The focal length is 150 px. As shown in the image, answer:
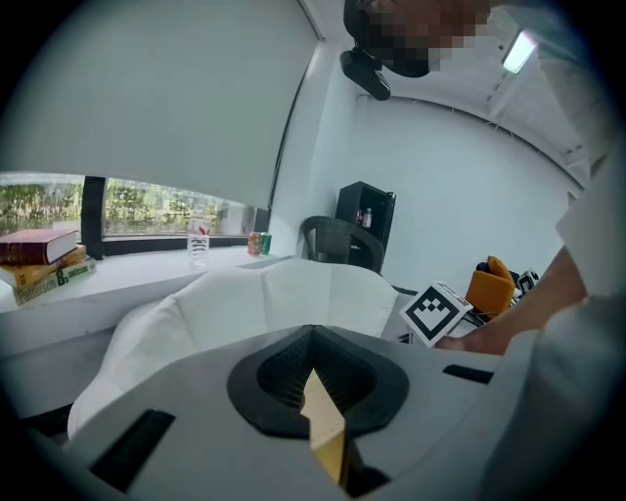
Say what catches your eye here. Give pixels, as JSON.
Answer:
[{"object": "clear bottle", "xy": [199, 240]}]

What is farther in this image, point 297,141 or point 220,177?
point 297,141

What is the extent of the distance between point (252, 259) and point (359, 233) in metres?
0.777

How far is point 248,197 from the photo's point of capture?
80.3 centimetres

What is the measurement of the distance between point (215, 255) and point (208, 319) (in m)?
0.366

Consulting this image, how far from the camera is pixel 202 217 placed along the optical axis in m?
0.406

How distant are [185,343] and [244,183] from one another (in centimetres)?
78.2

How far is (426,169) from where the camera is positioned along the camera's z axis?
1.452m

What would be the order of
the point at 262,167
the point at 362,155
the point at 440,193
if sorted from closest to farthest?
the point at 262,167
the point at 440,193
the point at 362,155

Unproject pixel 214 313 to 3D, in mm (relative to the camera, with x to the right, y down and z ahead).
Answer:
(-240, 156, 314)

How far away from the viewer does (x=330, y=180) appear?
48.67 inches

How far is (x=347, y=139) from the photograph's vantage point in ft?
4.846

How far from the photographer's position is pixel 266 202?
0.963 metres

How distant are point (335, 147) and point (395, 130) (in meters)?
1.236

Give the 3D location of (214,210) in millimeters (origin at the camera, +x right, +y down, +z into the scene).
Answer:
(-569, -238, 766)

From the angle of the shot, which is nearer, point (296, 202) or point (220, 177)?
point (220, 177)

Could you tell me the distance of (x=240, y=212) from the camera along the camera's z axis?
0.976 meters

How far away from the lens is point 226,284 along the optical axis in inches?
14.61
